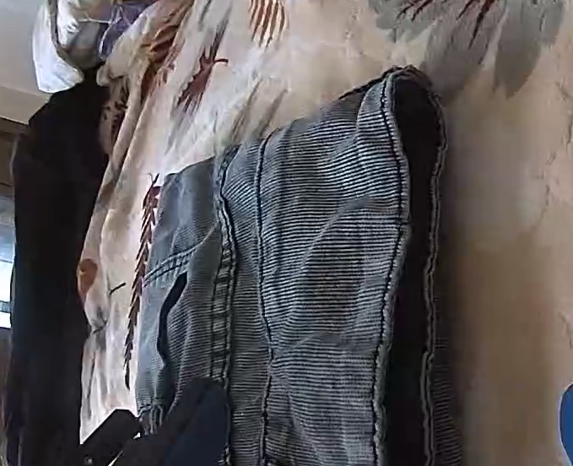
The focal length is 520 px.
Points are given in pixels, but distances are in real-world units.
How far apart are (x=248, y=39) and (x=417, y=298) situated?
327 millimetres

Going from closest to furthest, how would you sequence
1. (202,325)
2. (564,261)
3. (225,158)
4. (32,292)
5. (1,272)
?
1. (564,261)
2. (202,325)
3. (225,158)
4. (32,292)
5. (1,272)

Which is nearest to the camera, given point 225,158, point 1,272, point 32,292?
point 225,158

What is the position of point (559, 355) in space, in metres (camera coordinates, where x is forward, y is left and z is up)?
(0.122, -0.072, -0.033)

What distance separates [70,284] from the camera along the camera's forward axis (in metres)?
0.770

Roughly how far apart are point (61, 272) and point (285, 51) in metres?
0.591

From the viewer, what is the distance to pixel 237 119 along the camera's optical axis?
38.4 centimetres

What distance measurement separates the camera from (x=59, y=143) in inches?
34.19

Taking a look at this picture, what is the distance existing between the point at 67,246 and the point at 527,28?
774mm

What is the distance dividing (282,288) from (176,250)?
11.2 centimetres

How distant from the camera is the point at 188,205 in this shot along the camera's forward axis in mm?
283

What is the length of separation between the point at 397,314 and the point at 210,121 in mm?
323

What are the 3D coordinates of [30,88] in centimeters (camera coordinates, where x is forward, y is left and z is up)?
(141.1, 80.1, 43.3)

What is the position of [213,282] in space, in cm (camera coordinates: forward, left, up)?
(23.0, 3.3, -2.2)

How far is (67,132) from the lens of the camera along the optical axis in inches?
35.09

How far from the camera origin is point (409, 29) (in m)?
0.217

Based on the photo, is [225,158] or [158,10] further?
[158,10]

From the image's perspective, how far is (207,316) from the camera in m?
0.226

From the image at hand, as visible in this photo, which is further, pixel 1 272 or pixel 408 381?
pixel 1 272

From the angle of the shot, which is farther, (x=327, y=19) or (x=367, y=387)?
(x=327, y=19)

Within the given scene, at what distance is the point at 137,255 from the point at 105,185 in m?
0.218

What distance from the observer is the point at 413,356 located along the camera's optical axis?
14.8 centimetres

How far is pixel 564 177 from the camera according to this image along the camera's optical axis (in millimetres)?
132
